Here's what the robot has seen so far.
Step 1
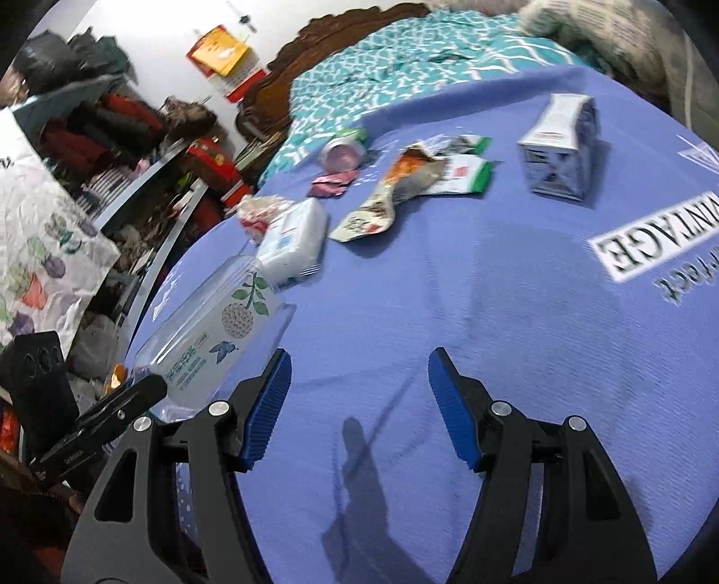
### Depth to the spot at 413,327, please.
Around 6.5 in.

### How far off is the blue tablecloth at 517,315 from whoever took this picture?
Around 5.3 in.

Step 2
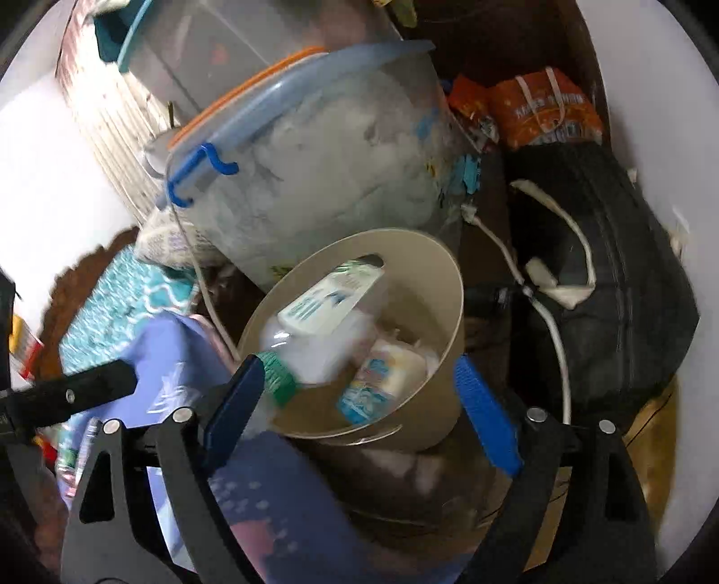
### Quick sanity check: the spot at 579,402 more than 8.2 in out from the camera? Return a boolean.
True

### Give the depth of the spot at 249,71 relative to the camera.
Around 9.9 in.

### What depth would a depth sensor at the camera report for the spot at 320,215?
Around 12.7 in.

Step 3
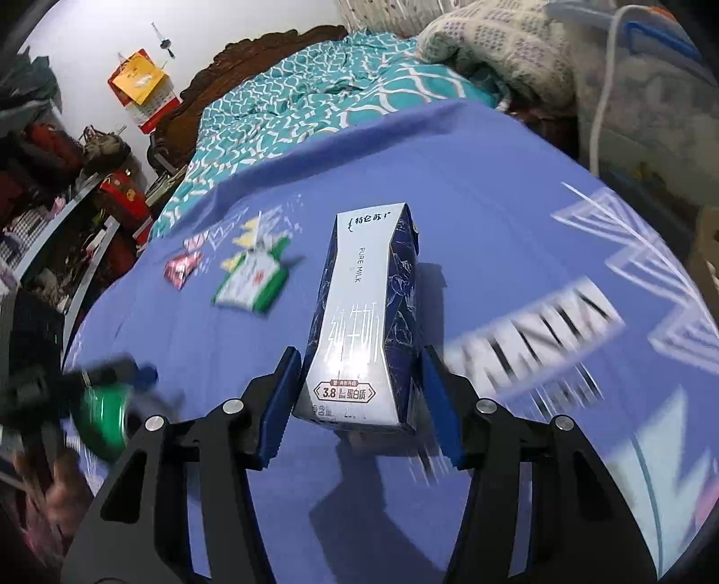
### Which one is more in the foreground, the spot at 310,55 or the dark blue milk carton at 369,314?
The dark blue milk carton at 369,314.

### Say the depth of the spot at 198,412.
Around 6.9 in.

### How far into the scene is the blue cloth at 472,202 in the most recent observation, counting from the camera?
Around 8.5 in.

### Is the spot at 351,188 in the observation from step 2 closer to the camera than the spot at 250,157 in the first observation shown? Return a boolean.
True

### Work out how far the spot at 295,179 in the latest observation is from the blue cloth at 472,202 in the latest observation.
Around 11.0 in.

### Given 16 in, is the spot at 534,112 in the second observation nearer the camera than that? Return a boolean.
False

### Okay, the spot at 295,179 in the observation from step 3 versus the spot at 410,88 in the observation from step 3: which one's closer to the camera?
The spot at 295,179 in the observation from step 3.

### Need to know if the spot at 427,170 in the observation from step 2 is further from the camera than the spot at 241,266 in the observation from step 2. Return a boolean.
False

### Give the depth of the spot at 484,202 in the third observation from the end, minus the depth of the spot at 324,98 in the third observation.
-25.3 in.

